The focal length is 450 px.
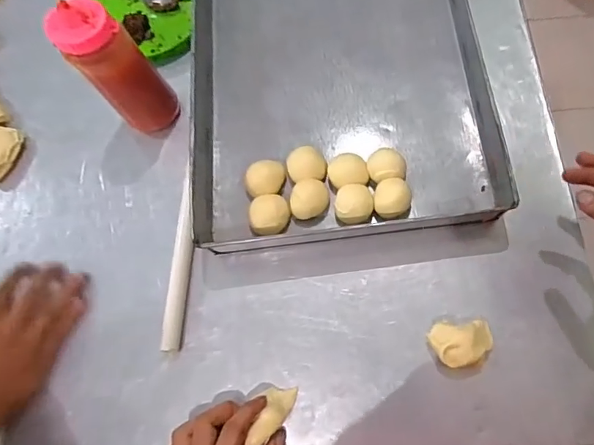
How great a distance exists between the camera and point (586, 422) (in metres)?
0.453

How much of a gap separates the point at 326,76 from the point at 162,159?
0.240 meters

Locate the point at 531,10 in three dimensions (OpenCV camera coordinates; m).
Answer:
(0.880, -0.797, 1.534)

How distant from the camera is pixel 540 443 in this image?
45.7 cm

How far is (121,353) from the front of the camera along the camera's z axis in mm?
548

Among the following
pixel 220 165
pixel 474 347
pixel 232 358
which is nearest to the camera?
pixel 474 347

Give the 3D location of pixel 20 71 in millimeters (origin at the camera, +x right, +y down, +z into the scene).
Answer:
(-362, -206, 676)

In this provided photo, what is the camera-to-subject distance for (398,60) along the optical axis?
610 millimetres

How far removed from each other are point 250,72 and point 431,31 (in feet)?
0.862

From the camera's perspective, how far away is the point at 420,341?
0.506m

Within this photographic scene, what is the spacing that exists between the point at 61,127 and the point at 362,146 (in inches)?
15.46

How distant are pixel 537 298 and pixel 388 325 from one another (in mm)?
180

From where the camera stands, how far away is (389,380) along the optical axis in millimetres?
506

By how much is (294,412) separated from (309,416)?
0.017 meters

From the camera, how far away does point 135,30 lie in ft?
2.165

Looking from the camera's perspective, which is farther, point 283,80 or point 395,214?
point 283,80

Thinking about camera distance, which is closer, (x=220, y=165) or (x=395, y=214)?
(x=395, y=214)

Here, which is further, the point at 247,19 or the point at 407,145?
the point at 247,19

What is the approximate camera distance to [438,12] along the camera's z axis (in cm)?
62.0

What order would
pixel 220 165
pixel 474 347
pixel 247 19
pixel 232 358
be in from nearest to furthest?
pixel 474 347 → pixel 232 358 → pixel 220 165 → pixel 247 19

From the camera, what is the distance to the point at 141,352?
1.792ft

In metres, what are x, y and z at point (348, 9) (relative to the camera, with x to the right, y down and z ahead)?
(0.078, -0.312, 0.643)

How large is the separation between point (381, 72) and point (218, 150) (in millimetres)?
243
